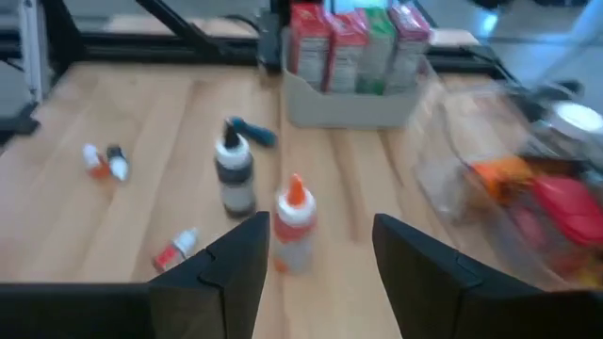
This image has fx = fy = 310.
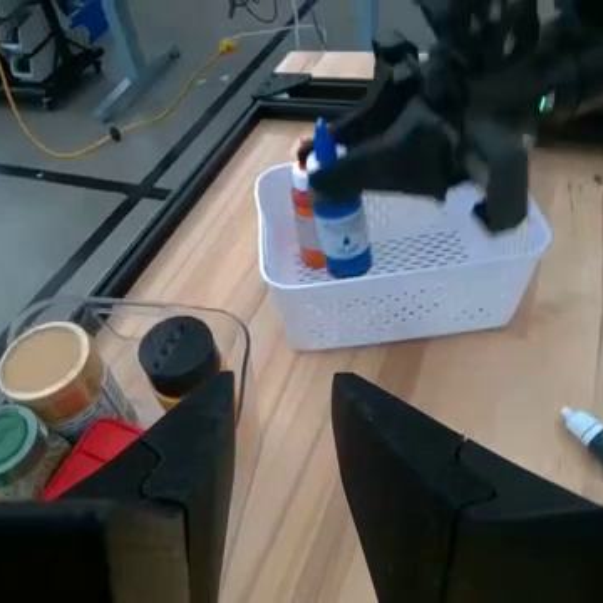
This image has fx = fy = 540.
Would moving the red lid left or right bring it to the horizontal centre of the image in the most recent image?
right
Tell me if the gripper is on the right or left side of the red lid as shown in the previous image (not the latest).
left
